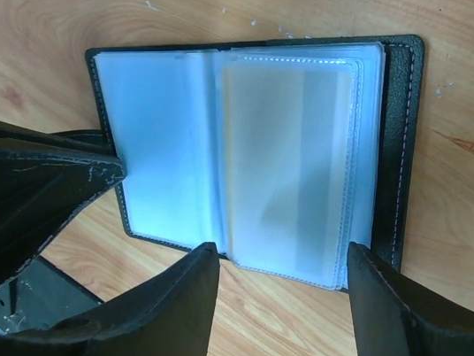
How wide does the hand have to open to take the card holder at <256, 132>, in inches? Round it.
4 in wide.

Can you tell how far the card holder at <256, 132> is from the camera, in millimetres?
Estimated at 156 mm.

